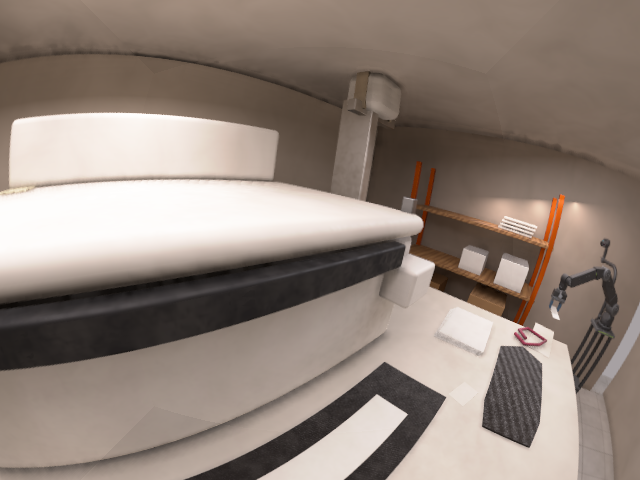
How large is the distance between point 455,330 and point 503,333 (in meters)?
0.37

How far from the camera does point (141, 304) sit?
259mm

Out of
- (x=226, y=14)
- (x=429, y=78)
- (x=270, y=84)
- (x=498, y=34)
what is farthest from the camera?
(x=270, y=84)

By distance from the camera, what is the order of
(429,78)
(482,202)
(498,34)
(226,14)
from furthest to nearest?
(482,202)
(429,78)
(226,14)
(498,34)

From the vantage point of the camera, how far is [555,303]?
1520 mm

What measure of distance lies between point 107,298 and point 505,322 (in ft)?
5.94

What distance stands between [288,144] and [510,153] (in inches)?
83.13

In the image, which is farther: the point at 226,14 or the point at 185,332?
the point at 226,14

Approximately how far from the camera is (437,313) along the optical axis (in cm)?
128.0

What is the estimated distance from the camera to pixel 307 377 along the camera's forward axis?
2.304 ft

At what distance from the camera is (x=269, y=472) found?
39.3 cm

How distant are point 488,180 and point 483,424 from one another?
85.62 inches

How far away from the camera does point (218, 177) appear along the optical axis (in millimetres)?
1196

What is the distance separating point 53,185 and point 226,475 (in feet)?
4.13

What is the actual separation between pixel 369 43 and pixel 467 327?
1572mm

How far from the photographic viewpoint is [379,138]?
2.81 metres

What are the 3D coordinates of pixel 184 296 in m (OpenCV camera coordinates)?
(-0.191, 0.079, 0.304)

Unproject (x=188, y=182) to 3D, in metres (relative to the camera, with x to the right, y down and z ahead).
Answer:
(-0.587, -0.257, 0.971)

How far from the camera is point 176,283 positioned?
32.8cm

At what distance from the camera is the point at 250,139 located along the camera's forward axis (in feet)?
4.09

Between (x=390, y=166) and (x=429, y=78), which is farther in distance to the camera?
(x=390, y=166)

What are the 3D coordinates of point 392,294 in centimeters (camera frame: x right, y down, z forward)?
(25.2, 18.9, 81.5)
